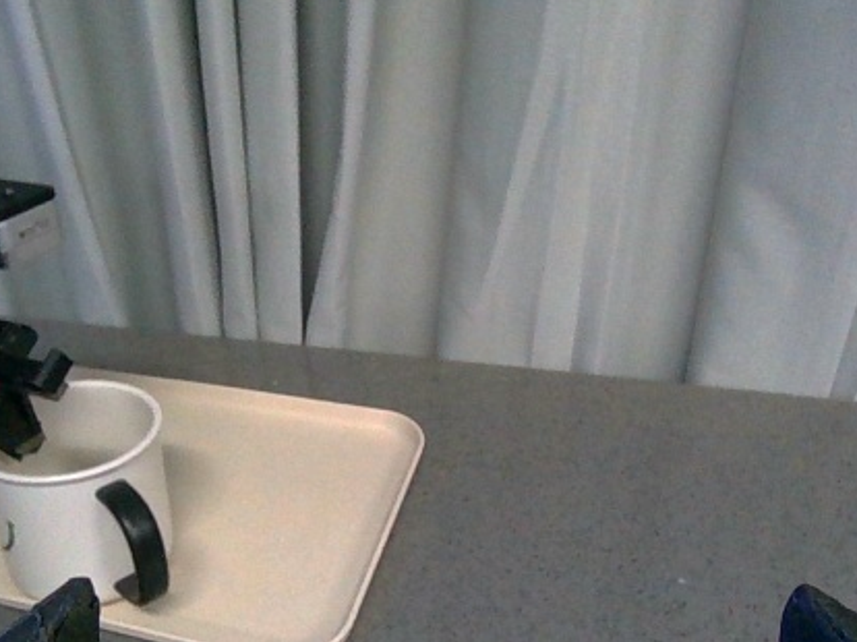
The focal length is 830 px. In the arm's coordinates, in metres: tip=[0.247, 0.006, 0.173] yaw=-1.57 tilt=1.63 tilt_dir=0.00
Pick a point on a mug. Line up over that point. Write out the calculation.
Mug: at (79, 510)
Where the gripper would land: below the image
Offset right in the image ≈ -0.149 m
Offset up in the image ≈ 0.247 m
Image right, in the arm's axes = (cos(yaw), sin(yaw)) = (cos(-1.57), sin(-1.57)) = (0.001, -1.000)
Image up, in the arm's axes = (-sin(yaw), cos(yaw)) = (1.000, 0.001)
Move = offset right × image right + offset up × image up = -0.149 × (0.001, -1.000) + 0.247 × (1.000, 0.001) = (0.247, 0.149) m
Goal = tip + move = (0.247, 0.006) + (0.247, 0.149) = (0.494, 0.155) m
Length of the move = √(0.247² + 0.149²) = 0.288 m
Lined up before the move (within 0.02 m)? 0.288 ≥ 0.02, so no
